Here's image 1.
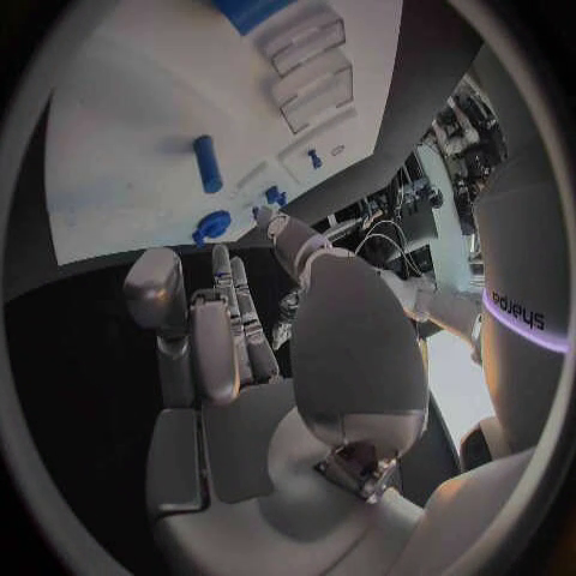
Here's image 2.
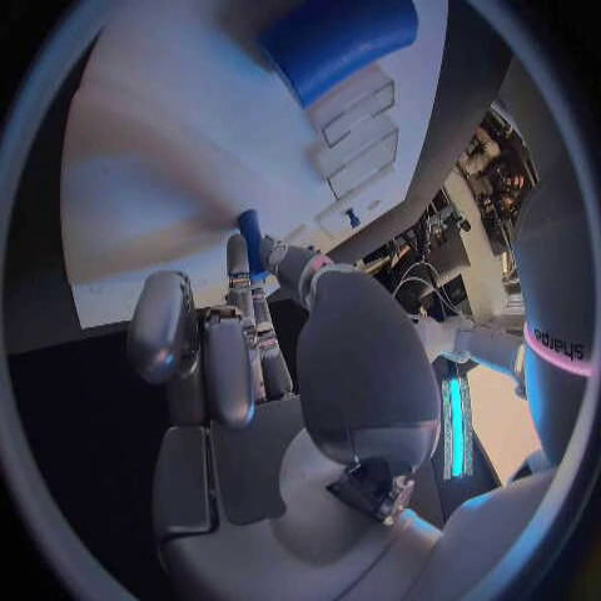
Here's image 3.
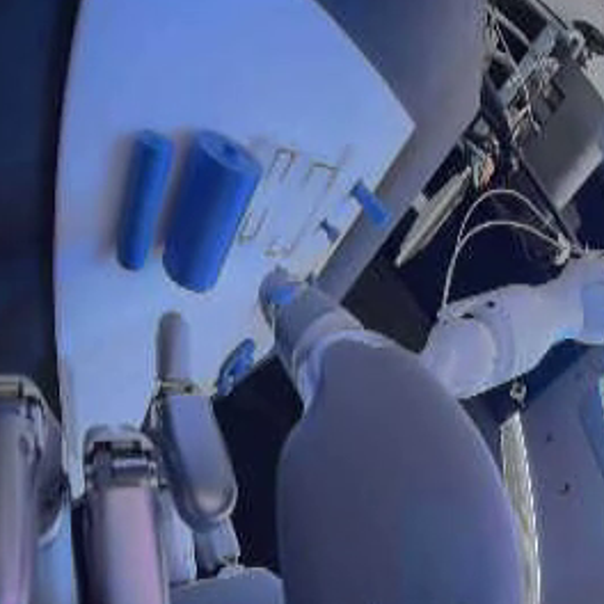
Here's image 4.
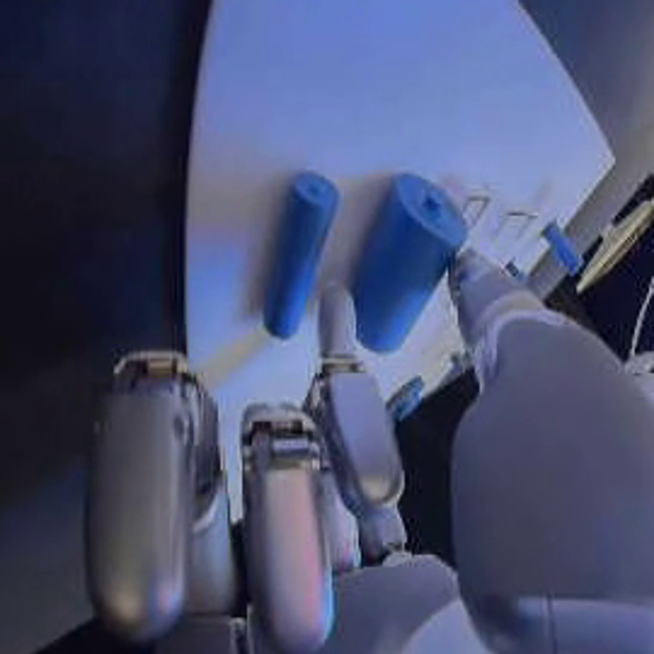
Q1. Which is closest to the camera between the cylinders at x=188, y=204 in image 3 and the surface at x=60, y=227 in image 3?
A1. the surface at x=60, y=227 in image 3

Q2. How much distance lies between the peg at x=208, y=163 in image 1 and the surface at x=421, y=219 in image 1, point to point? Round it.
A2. roughly 186 centimeters

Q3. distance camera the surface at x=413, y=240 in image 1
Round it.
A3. roughly 129 centimeters

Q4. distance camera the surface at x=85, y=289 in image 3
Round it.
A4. roughly 13 centimeters

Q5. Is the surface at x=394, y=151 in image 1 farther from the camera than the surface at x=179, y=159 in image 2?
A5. yes

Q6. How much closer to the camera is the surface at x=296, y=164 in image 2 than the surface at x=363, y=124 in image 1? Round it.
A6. 6 centimeters

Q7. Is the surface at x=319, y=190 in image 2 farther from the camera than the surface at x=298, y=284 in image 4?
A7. yes

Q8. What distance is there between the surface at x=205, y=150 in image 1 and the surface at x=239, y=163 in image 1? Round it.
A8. roughly 7 centimeters

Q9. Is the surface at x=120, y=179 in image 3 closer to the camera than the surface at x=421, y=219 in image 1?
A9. yes

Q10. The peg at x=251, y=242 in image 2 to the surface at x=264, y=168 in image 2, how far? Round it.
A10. roughly 4 centimeters

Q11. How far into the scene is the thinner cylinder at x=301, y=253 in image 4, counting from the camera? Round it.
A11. roughly 10 centimeters

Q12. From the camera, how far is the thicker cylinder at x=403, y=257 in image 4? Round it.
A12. roughly 12 centimeters

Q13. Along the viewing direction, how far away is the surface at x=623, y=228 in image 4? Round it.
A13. roughly 118 centimeters

